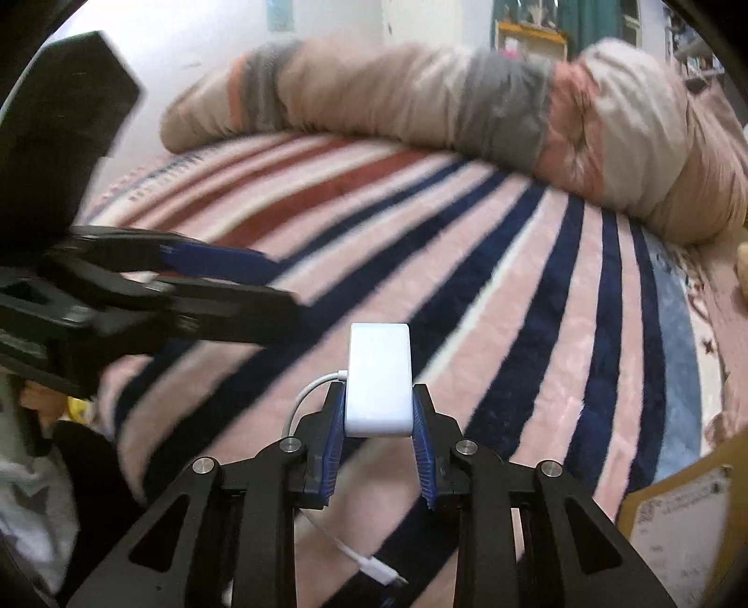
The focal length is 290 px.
(1) Distance of the white power bank at pixel (380, 376) from the lens?
A. 6.3 inches B. 4.5 inches
Solution: B. 4.5 inches
(2) Would a ruler show the white power bank at pixel (380, 376) as wider than 0.44 inches?
A. Yes B. No
Solution: A. Yes
